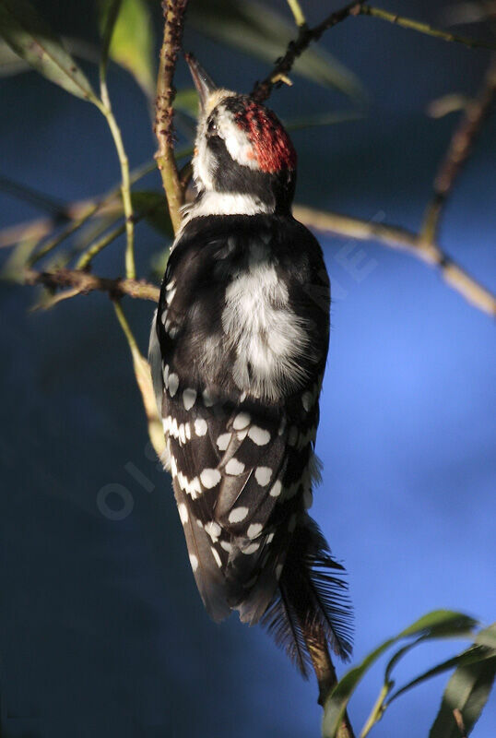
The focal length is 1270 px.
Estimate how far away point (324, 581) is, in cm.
35.6
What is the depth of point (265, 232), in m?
0.370
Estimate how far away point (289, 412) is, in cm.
34.1
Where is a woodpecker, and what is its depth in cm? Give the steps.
Position in the image: (246, 383)
Edges: (195, 60), (301, 669)
Size in the image = sqrt((301 - 195)^2 + (669 - 60)^2) = 618 px
Physical size ≈ 16.9 cm
Distance from the camera = focal length * physical size / size in the image = 1270 * 16.9 / 618 = 34.7 cm
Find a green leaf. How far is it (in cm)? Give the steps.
Position in the image: (446, 667)
Edges: (387, 700), (490, 648)
Size in the image = sqrt((490 - 387)^2 + (700 - 648)^2) = 115 px
Physical size ≈ 2.7 cm
Distance from the camera = focal length * physical size / size in the image = 1270 * 2.7 / 115 = 29.8 cm
